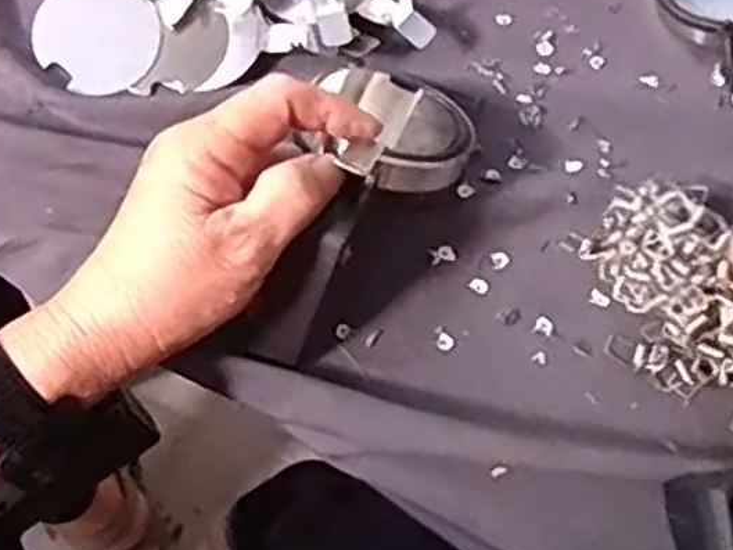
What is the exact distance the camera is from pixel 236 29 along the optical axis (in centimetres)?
41.7

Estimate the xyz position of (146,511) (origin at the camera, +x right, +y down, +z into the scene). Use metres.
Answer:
(-0.181, 0.194, 0.754)

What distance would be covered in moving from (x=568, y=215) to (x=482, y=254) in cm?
4.1

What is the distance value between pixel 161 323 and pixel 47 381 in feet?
0.14

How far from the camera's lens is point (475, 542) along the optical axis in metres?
0.37

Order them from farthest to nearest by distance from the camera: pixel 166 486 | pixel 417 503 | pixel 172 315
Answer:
1. pixel 166 486
2. pixel 417 503
3. pixel 172 315

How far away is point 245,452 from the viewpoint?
2.719 ft

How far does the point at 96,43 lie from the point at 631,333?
0.854 ft

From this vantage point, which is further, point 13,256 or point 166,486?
point 166,486

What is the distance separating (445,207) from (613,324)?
83mm

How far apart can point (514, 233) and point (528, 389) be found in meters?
0.07

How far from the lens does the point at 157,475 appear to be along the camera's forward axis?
32.43 inches

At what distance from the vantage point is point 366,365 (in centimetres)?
37.7

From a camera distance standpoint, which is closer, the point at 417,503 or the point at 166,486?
the point at 417,503

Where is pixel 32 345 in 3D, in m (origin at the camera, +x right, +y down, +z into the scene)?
(-0.115, 0.024, 0.313)

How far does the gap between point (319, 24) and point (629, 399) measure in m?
0.21

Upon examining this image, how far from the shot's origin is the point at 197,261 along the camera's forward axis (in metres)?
0.31

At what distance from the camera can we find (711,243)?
0.39m

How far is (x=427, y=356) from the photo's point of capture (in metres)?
0.38

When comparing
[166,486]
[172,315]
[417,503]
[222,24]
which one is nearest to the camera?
[172,315]

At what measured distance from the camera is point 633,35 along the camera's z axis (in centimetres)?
45.3

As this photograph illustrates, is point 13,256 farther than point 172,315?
Yes

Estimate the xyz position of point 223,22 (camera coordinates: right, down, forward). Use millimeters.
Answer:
(-64, -113, 417)
